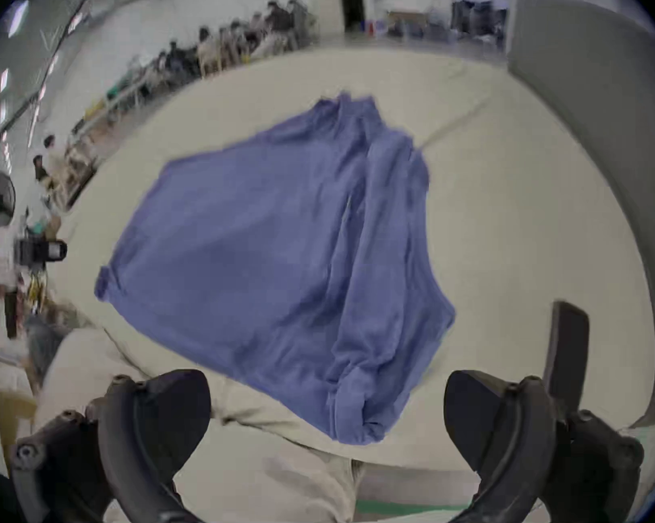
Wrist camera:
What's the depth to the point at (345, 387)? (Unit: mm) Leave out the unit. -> 198
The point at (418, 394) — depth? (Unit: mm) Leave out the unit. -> 191
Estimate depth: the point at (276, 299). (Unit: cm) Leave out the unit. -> 25.6
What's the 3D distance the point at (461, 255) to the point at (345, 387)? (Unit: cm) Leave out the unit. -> 19.9
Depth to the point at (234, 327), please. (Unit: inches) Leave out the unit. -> 9.8
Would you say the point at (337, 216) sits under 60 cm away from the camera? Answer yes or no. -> Yes
